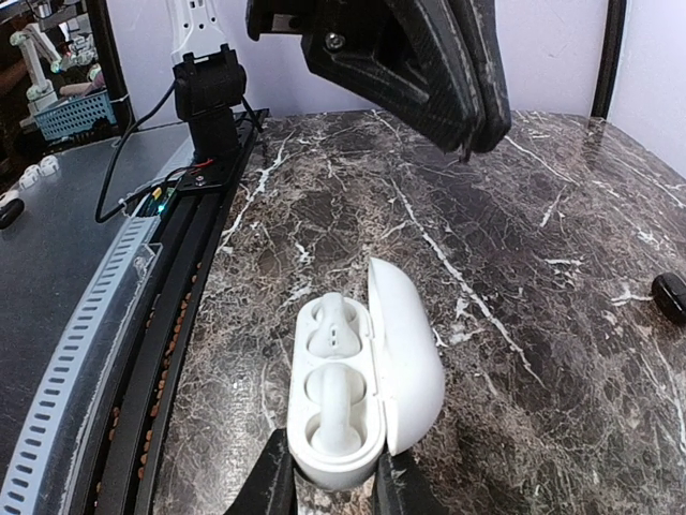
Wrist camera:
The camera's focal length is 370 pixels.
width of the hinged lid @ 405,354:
1.5 cm.
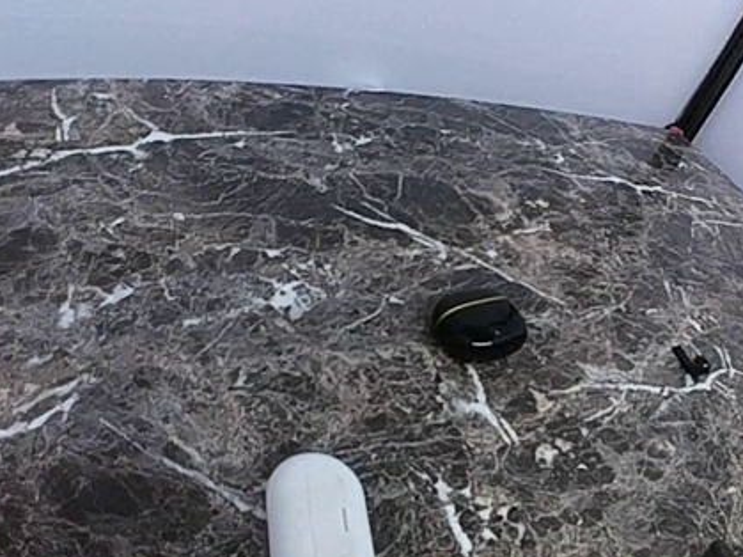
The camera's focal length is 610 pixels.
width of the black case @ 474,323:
5.4 cm.
